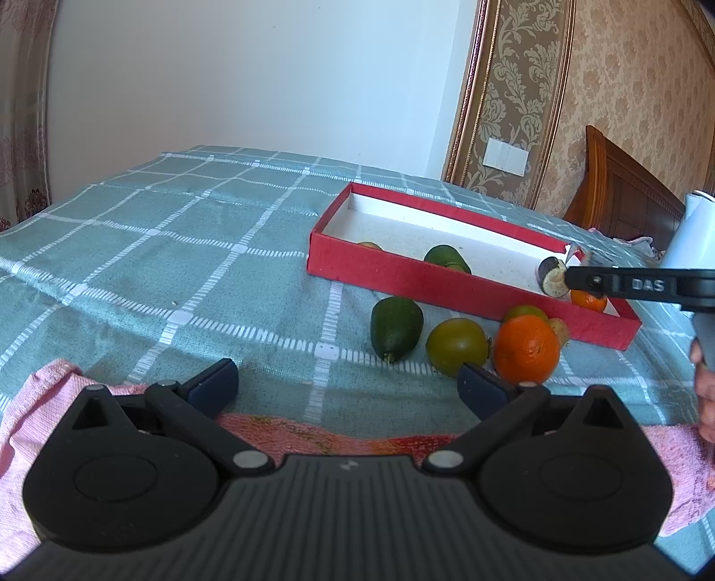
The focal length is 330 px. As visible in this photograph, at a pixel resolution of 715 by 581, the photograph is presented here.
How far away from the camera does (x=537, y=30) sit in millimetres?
702

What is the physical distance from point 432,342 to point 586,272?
12.3 cm

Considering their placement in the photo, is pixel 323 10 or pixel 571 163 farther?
pixel 571 163

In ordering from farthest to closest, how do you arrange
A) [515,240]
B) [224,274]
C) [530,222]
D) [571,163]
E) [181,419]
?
[571,163], [530,222], [515,240], [224,274], [181,419]

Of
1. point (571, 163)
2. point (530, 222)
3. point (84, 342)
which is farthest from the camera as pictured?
point (571, 163)

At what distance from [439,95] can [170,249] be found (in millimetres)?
918

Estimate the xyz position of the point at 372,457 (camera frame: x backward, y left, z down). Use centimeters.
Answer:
(-6.3, -0.5, 3.7)

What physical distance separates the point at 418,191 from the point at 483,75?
1.707 feet

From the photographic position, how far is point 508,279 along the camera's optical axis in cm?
31.9

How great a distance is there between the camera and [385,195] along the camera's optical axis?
397 mm

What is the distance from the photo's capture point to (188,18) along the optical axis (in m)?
0.60

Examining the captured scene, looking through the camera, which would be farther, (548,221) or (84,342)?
(548,221)

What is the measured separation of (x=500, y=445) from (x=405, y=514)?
34mm

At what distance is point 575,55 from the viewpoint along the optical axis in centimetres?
80.1

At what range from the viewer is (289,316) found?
206 millimetres

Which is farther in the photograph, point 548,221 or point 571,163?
point 571,163

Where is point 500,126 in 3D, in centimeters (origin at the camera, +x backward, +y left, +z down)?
(-85.9, -46.1, -47.6)

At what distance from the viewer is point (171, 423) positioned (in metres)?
0.07

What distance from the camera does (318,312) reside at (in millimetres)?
217

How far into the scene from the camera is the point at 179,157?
1.773 feet

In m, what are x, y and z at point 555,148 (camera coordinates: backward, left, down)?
(-0.991, -0.769, -0.498)

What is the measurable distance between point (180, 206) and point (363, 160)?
2.284 feet

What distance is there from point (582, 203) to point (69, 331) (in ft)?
4.69
